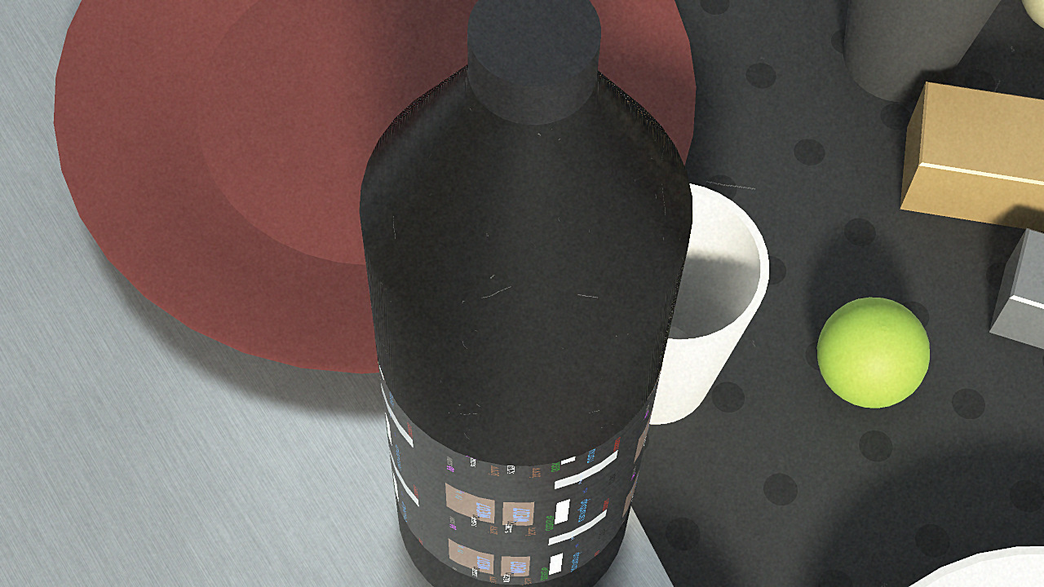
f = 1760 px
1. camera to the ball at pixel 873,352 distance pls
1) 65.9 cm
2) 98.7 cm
1
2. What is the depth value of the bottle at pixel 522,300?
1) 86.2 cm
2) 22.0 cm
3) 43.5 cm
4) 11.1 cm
3
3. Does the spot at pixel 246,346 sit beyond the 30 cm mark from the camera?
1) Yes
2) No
1
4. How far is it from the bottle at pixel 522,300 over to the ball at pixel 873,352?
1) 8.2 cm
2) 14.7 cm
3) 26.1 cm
3
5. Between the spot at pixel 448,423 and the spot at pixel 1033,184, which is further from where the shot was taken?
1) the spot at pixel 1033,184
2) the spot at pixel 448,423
1
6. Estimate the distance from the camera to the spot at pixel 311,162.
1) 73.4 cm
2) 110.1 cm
1
